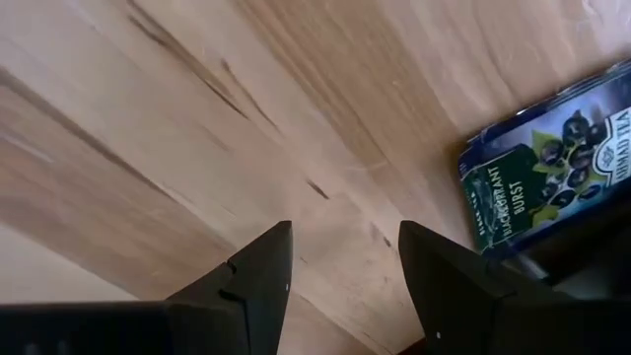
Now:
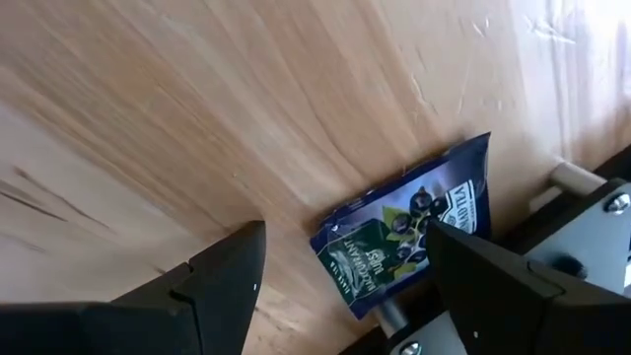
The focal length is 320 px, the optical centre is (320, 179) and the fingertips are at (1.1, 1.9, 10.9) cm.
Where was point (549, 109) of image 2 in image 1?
out of view
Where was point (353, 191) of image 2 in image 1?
[501, 111]
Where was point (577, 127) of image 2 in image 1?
out of view
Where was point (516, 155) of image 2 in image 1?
out of view
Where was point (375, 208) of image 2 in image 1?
[524, 132]
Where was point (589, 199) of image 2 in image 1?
out of view
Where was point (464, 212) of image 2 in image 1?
[626, 145]
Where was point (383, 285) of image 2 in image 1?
[518, 232]
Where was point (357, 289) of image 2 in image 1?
[492, 231]
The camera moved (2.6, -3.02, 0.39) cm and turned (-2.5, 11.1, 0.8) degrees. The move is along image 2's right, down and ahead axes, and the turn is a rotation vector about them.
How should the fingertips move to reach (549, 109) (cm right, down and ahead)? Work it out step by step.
Same point in image 1: out of view, so can't triangulate
Estimated depth ≈ 11.8 cm
Right of the camera = (x - centre x) · depth / focal length = (549 - 320) · 11.8 / 320 = 8.4 cm
Down from the camera = (y - centre y) · depth / focal length = (109 - 179) · 11.8 / 320 = -2.6 cm
From the fingertips = (right, down, depth) - fingertips = (8.4, -2.6, 11.8) - (1.1, 1.9, 10.9) = (7.3, -4.5, 0.9) cm
Would closing now pinch that exact spot? no
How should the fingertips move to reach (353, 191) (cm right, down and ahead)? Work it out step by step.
Same point in image 1: (501, 111)
Lens distortion: small
Without the rotation = (501, 111) rotated by (2.5, -11.1, -0.8) degrees = (427, 101)
Disparity in y = 101 - 191 = -90 px
Pixels from centre = 101 - 179 = -78 px
Depth = (focal length · move down - pixels from centre · move ahead) / disparity = (320 · (-3.02) - (-78) · 0.39) / (-90) = (-966.4 - (-30.42)) / (-90) = -935.98 / (-90) = 10.4 cm
Right of the camera = (x - centre x) · depth / focal length = (353 - 320) · 10.4 / 320 = 1.1 cm
Down from the camera = (y - centre y) · depth / focal length = (191 - 179) · 10.4 / 320 = 0.4 cm
From the fingertips = (right, down, depth) - fingertips = (1.1, 0.4, 10.4) - (1.1, 1.9, 10.9) = (0.0, -1.5, -0.5) cm
Would closing now pinch that exact spot? maybe
